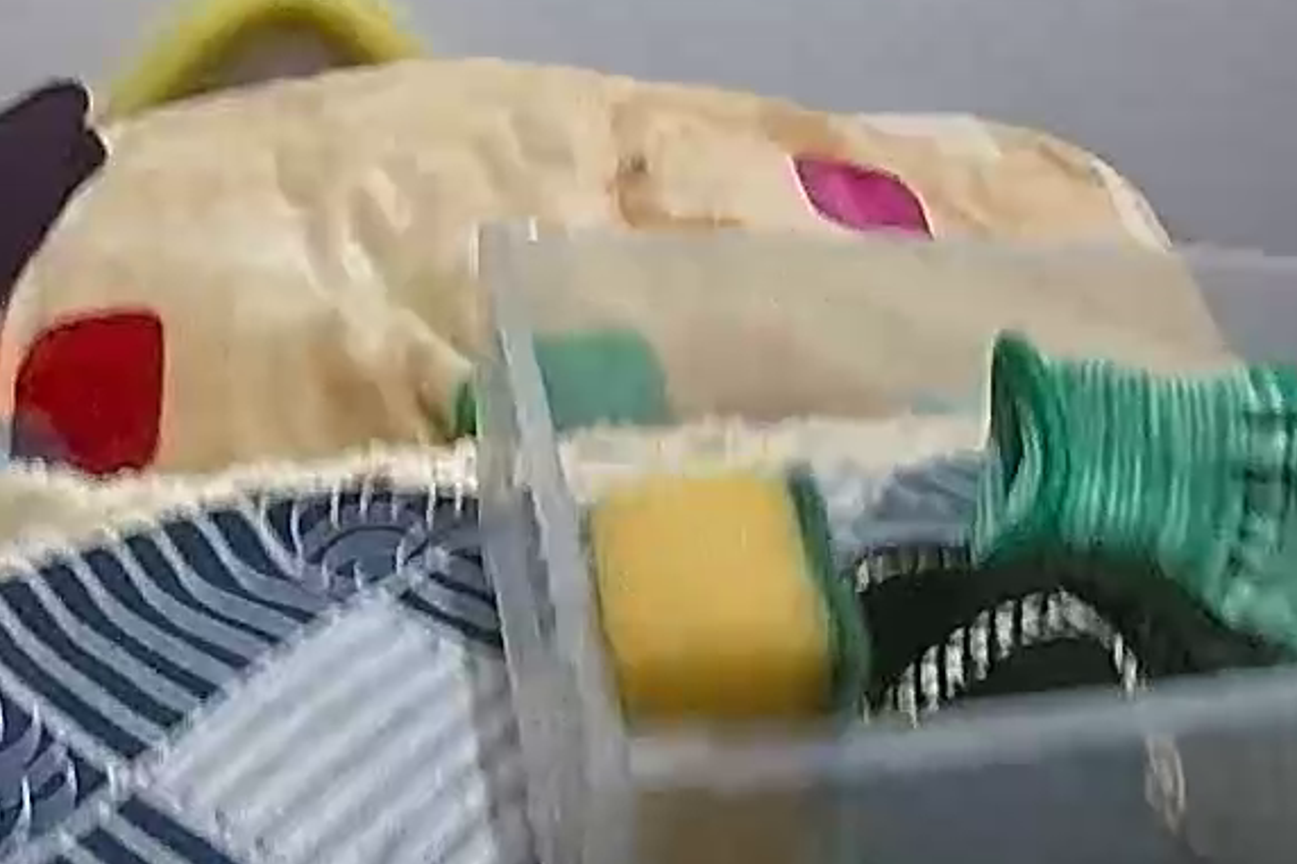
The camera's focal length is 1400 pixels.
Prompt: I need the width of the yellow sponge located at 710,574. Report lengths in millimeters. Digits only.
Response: 29

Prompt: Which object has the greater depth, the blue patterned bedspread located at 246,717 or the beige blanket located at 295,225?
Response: beige blanket

